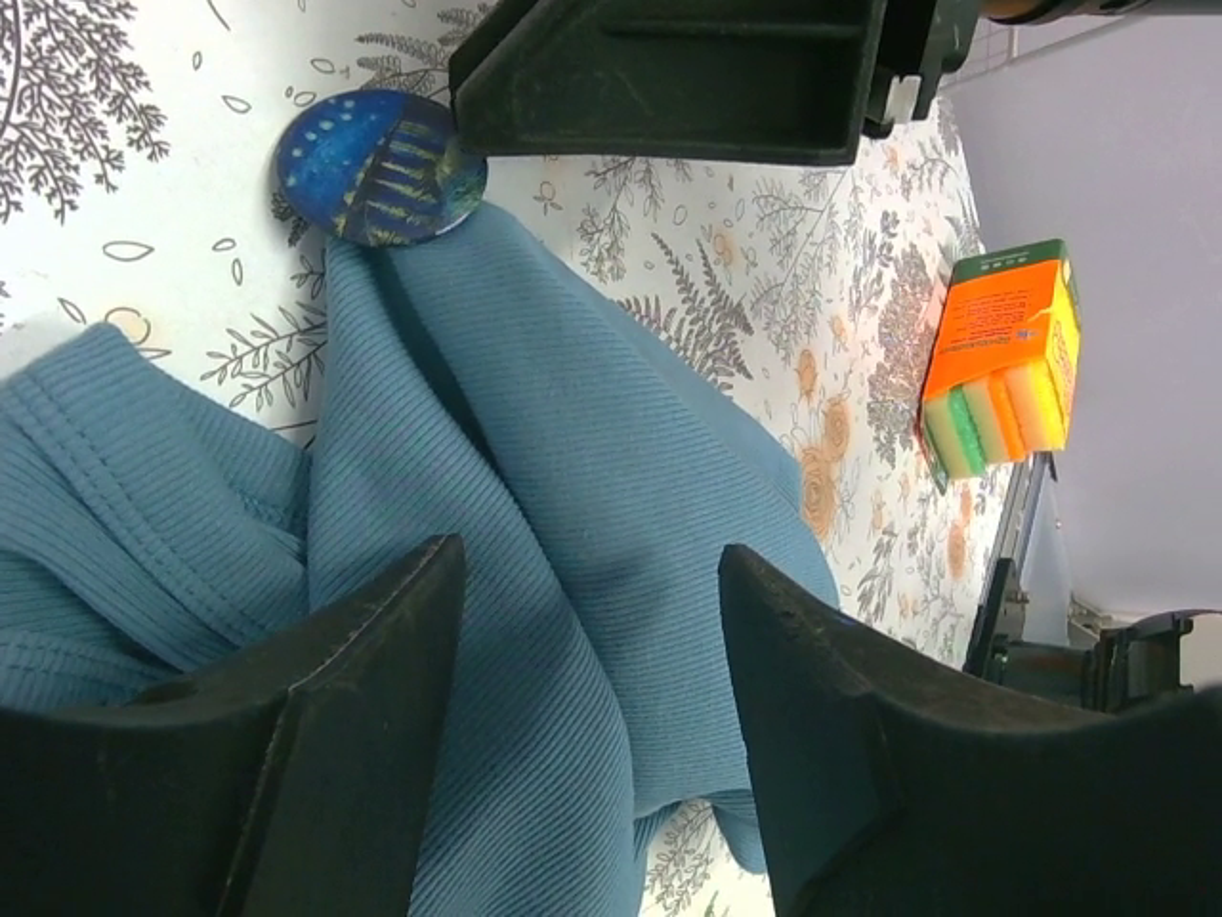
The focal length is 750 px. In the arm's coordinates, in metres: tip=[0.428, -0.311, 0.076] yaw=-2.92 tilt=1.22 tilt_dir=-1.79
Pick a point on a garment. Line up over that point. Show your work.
Garment: at (503, 411)
Going straight down, the gripper lands at: (549, 556)
Offset right in the image ≈ -0.009 m
Offset up in the image ≈ 0.030 m
Image right, in the arm's axes = (cos(yaw), sin(yaw)) = (cos(-2.92), sin(-2.92)) = (-0.976, -0.220)
Image up, in the arm's axes = (-sin(yaw), cos(yaw)) = (0.220, -0.976)
Move = offset right · image right + offset up · image up = -0.009 · (-0.976, -0.220) + 0.030 · (0.220, -0.976) = (0.015, -0.027) m
New position = tip + move = (0.428, -0.311) + (0.015, -0.027) = (0.443, -0.338) m
Length of the move = √(0.015² + (-0.027)²) = 0.031 m
Lined up before the move (within 0.02 m)? 0.031 ≥ 0.02, so no
